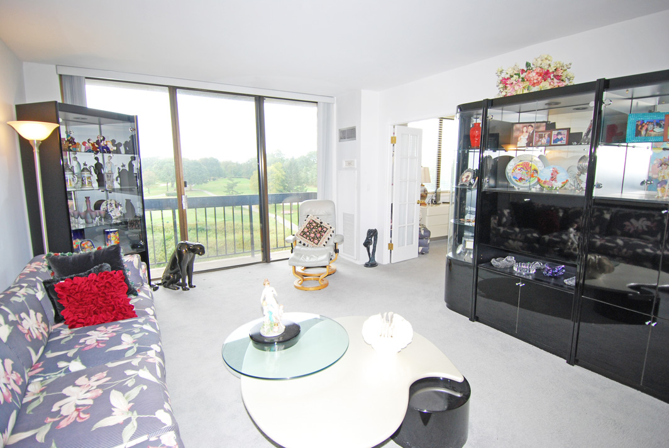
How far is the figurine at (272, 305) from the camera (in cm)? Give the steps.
Endpoints: (267, 279), (266, 336)
True size ≈ 35.2 cm
Size in pixels = √((267 - 266)² + (336 - 279)²) = 57 px
Focal length ≈ 340 px
Distance = focal length × true size / size in pixels = 340 × 35.2 / 57 = 210.0 cm
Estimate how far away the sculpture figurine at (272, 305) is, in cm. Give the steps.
Endpoints: (267, 278), (267, 337)
True size ≈ 35.3 cm
Size in pixels = 337 - 278 = 59 px
Distance = focal length × true size / size in pixels = 340 × 35.3 / 59 = 203.4 cm
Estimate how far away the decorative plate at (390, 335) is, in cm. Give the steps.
Endpoints: (361, 332), (413, 332)
True size ≈ 31.2 cm
Size in pixels = 413 - 361 = 52 px
Distance = focal length × true size / size in pixels = 340 × 31.2 / 52 = 204.0 cm
